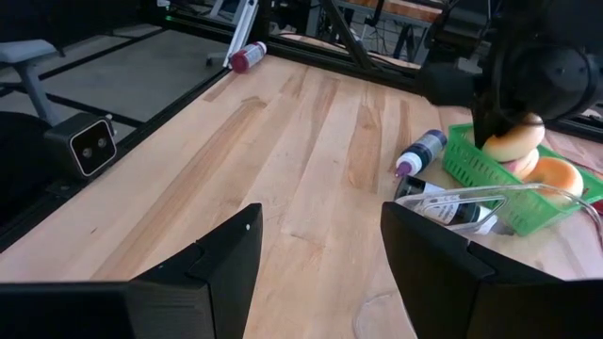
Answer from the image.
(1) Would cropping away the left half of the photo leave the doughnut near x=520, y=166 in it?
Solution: Yes.
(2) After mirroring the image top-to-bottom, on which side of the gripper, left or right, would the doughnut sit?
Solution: Right.
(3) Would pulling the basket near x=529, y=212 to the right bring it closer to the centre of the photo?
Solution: No.
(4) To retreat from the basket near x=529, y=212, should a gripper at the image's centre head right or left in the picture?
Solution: Left.
